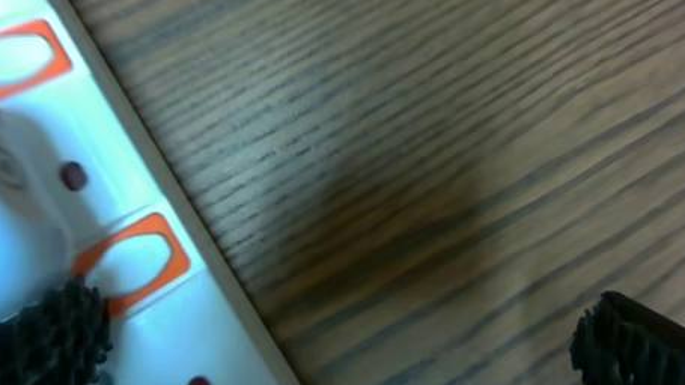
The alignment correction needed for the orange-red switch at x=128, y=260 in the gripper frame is 4.9 cm left and 0.3 cm up.
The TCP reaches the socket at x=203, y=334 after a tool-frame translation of 3.3 cm left, 1.2 cm down and 0.6 cm forward.
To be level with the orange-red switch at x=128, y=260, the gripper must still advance 1.2 cm.
